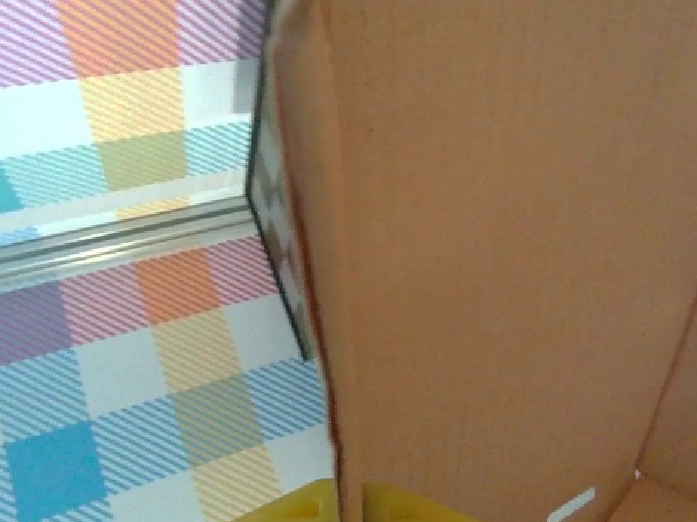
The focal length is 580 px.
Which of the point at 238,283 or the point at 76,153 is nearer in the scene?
the point at 76,153

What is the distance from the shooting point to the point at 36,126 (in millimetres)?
528

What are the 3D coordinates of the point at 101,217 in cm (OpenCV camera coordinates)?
(-29.1, -5.1, 68.6)

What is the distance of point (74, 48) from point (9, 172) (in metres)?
0.169

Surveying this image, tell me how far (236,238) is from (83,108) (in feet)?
0.897

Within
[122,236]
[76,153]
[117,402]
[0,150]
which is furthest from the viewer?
[122,236]

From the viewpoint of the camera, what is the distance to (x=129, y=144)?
0.594m

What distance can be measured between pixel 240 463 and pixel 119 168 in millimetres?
348

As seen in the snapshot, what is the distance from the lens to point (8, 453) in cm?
59.7

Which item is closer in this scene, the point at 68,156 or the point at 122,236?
the point at 68,156

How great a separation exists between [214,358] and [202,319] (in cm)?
5.1

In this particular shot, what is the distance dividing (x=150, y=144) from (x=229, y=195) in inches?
5.92

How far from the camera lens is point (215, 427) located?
0.652 metres

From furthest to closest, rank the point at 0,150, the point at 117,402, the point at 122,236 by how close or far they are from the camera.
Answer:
the point at 122,236, the point at 117,402, the point at 0,150

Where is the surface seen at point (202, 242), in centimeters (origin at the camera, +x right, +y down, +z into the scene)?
(-18.7, -2.3, 74.9)

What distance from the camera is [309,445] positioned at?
0.664 metres

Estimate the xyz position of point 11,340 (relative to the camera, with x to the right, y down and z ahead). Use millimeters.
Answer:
(-382, 90, 648)

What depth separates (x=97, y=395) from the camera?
2.104 ft

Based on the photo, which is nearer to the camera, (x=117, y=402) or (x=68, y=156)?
(x=68, y=156)

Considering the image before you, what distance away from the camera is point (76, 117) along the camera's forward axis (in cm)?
53.6

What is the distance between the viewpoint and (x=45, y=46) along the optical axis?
461mm

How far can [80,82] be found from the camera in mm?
504

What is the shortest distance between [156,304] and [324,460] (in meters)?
0.274
